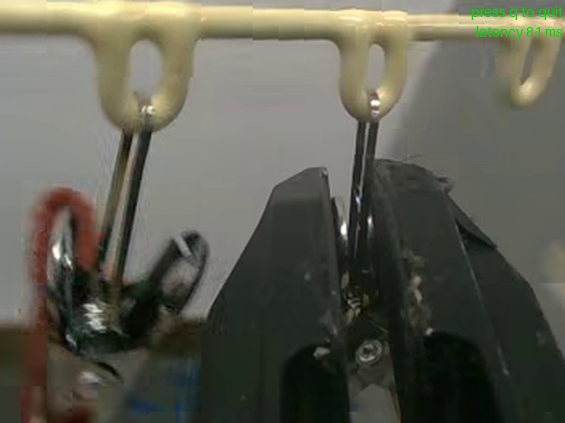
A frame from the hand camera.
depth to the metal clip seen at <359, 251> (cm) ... 9
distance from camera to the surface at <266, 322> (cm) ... 7
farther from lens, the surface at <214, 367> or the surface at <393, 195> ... surface at <393, 195>
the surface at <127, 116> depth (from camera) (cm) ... 10
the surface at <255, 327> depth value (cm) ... 7
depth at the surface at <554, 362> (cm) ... 7
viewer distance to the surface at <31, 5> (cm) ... 9
